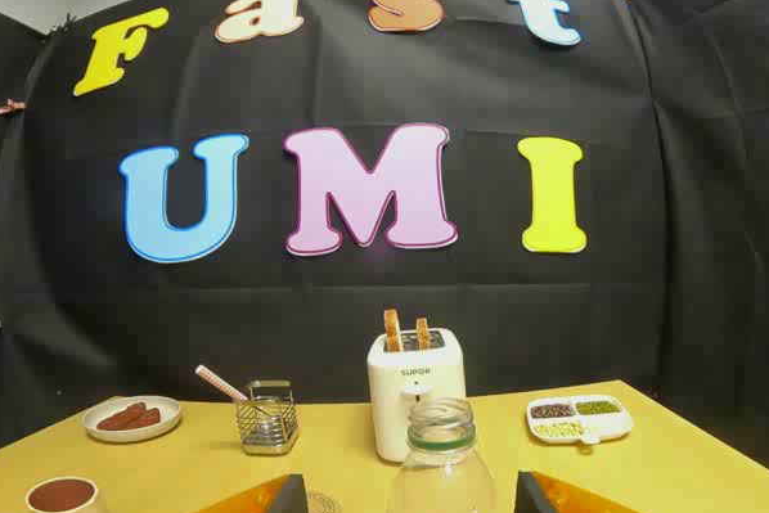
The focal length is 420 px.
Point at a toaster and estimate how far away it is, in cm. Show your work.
Location: (413, 374)
Opposite edges: (371, 399), (465, 391)
Span in pixels = √((465 - 371)² + (399 - 391)²) = 94 px
Real span ≈ 11.4 cm
Distance from the camera = focal length × real span / span in pixels = 420 × 11.4 / 94 = 50.9 cm
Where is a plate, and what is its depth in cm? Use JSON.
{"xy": [116, 404], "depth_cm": 63.9}
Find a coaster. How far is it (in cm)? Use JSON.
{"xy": [322, 507], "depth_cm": 39.6}
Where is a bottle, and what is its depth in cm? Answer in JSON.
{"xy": [441, 496], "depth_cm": 16.5}
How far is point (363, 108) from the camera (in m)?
0.783
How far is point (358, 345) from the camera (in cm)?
83.1
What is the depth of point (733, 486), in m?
0.326
